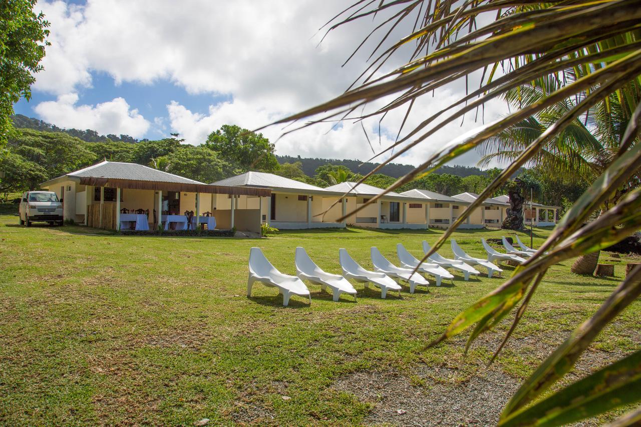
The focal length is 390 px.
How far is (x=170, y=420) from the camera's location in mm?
3709

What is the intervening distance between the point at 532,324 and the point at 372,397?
3431mm

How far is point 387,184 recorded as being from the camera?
166 ft

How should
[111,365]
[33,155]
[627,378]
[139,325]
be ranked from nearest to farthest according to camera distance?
[627,378] → [111,365] → [139,325] → [33,155]

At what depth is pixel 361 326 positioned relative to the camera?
615 centimetres

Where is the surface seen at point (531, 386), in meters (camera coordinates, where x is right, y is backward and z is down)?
(0.31, -0.57, 0.25)

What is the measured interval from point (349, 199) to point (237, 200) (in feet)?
28.5

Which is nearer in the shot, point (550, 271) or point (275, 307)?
point (275, 307)

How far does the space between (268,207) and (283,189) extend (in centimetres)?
180

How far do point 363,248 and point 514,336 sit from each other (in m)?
12.2

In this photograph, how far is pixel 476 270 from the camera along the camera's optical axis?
45.6 feet

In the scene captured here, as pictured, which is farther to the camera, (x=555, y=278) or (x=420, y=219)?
(x=420, y=219)

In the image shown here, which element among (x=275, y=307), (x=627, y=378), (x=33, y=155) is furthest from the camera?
(x=33, y=155)

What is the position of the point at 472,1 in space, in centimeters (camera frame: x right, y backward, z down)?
(48, -124, -67)

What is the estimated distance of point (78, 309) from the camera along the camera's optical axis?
6301mm

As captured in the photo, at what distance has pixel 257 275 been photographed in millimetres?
8133

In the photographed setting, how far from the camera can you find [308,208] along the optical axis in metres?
27.9

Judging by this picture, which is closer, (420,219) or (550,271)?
(550,271)

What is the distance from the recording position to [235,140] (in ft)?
180

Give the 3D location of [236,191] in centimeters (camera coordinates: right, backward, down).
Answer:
(-421, -1969, -110)

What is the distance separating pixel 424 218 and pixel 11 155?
3565cm

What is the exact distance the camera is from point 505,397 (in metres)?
4.25

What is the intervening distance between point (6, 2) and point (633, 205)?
12020 millimetres
